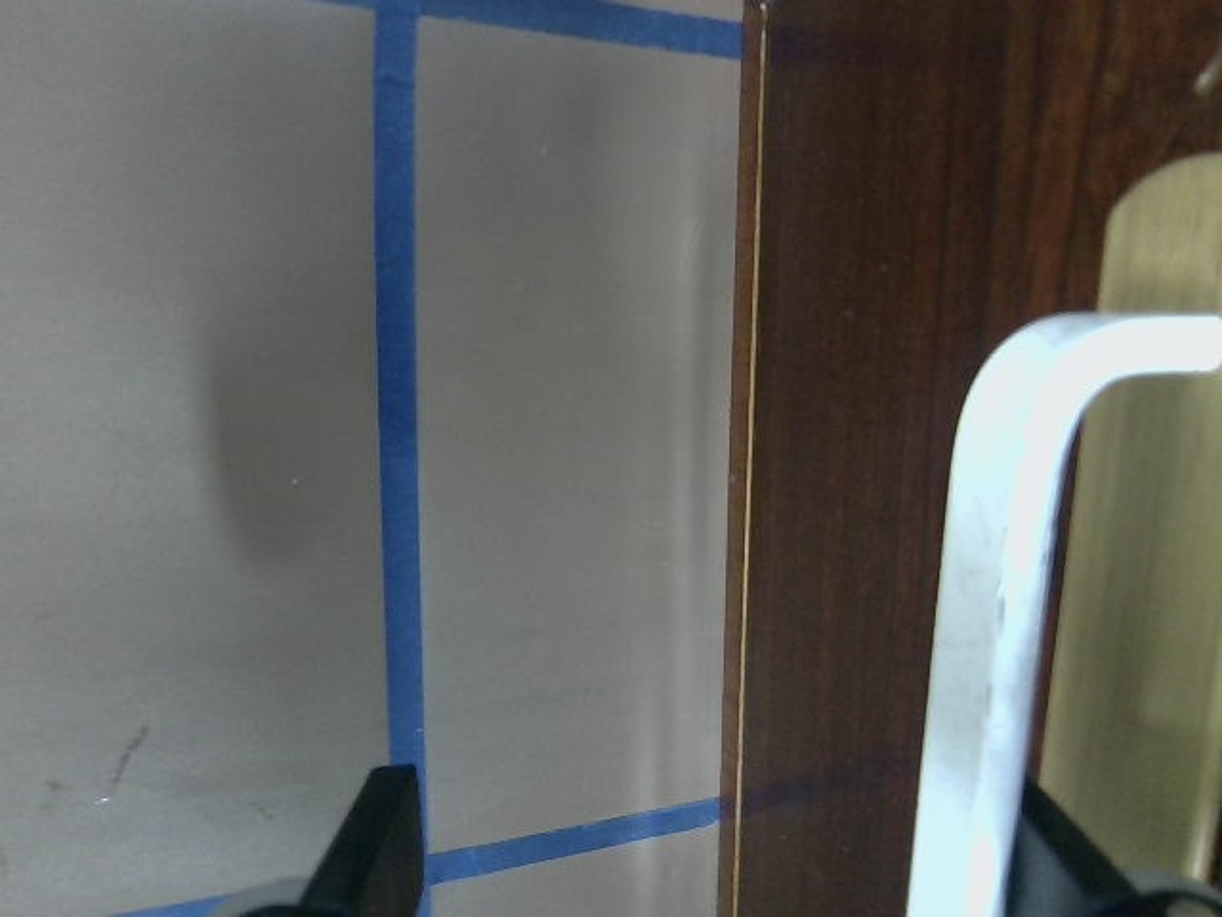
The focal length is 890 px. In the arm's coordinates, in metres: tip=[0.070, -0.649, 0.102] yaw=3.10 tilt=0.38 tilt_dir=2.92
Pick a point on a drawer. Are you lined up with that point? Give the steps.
Drawer: pixel (858, 419)
Going straight down, the gripper lands at: (524, 600)
Error right in the picture ≈ 0.072 m
Error up in the picture ≈ 0.056 m
Picture right, in the arm's axes = (cos(yaw), sin(yaw)) = (cos(3.10), sin(3.10)) = (-0.999, 0.042)
Picture up, in the arm's axes = (-sin(yaw), cos(yaw)) = (-0.042, -0.999)
Move = error right · picture right + error up · picture up = 0.072 · (-0.999, 0.042) + 0.056 · (-0.042, -0.999) = (-0.074, -0.053) m
New position = tip + move = (0.070, -0.649) + (-0.074, -0.053) = (-0.004, -0.702) m
Distance to move = √((-0.074)² + (-0.053)²) = 0.091 m
Lined up (within 0.02 m)? 0.091 ≥ 0.02, so no
